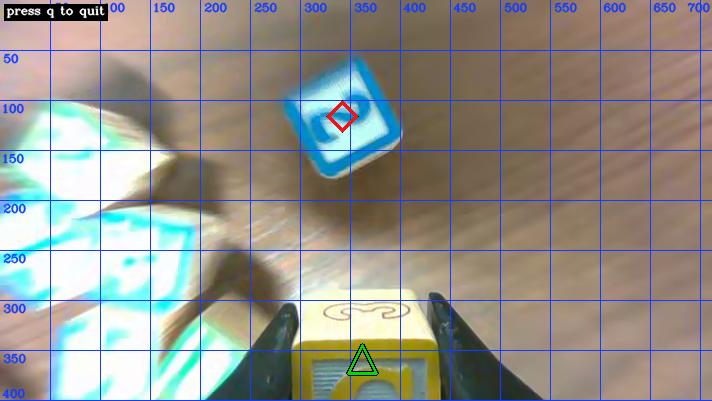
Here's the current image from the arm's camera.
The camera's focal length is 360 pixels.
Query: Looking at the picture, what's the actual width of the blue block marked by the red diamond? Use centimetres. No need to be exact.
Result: 3 centimeters
